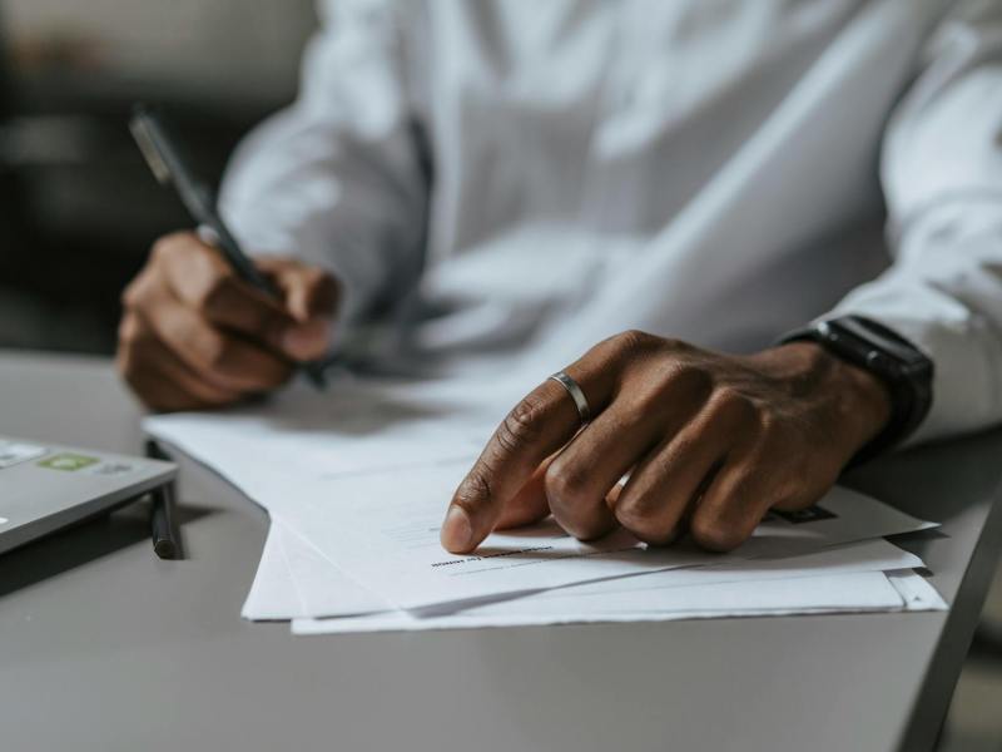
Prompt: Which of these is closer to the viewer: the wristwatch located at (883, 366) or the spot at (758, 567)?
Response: the spot at (758, 567)

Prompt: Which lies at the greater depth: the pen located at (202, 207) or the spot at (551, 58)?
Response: the spot at (551, 58)

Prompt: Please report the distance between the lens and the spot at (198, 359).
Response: 62.5 centimetres

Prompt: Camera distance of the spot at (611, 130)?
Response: 78.7 centimetres

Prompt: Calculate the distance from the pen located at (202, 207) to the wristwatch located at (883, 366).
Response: 28.1 centimetres

